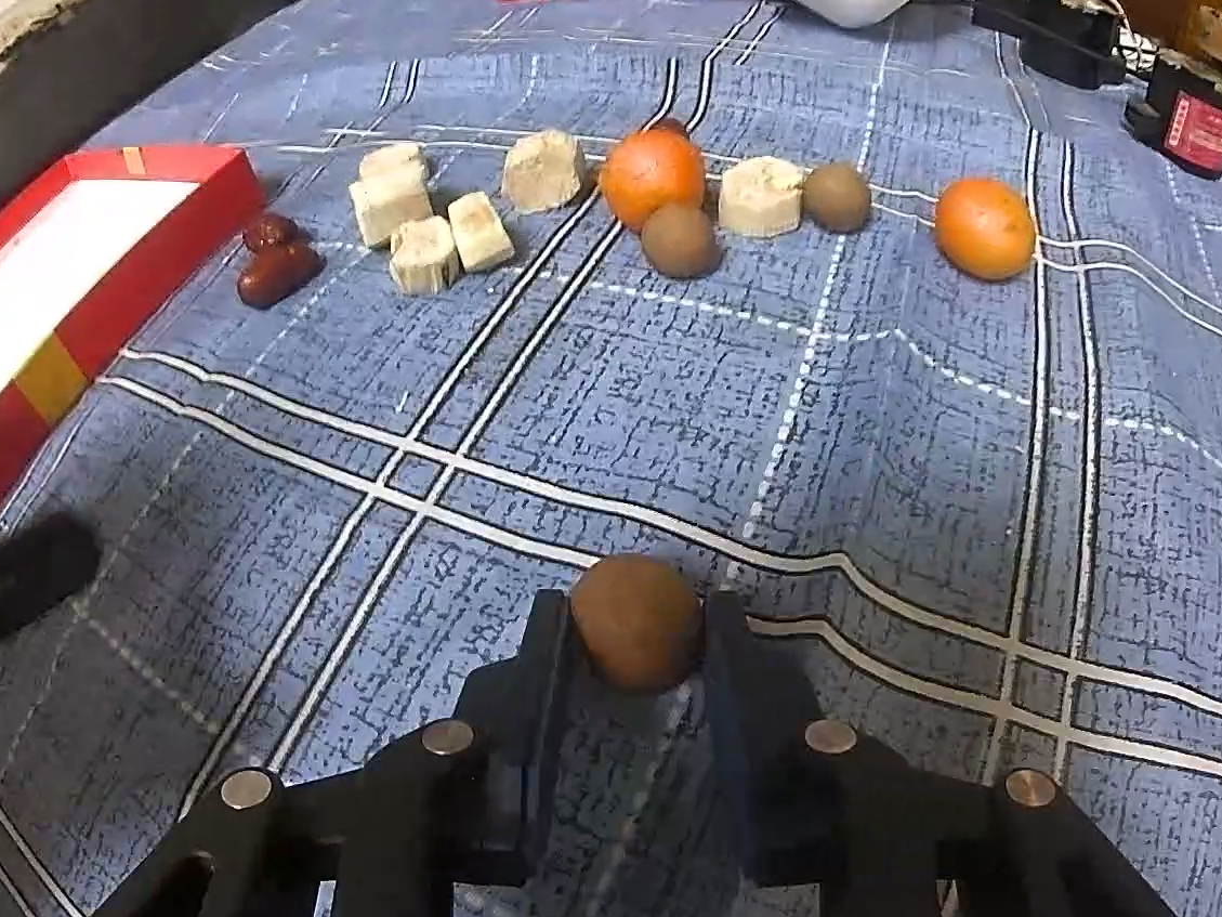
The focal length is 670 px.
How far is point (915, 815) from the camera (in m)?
0.062
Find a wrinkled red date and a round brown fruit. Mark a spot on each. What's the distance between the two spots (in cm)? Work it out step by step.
Wrinkled red date: pixel (283, 269), depth: about 20.1 cm
Round brown fruit: pixel (638, 611), depth: about 10.8 cm
Offset in the image plane: about 15.1 cm
Depth offset = 20.1 - 10.8 = 9.3 cm
Distance = sqrt(offset in the image plane^2 + depth offset^2) = sqrt(15.1^2 + 9.3^2) = 17.7 cm
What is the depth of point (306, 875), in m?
0.063
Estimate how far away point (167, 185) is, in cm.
27.6
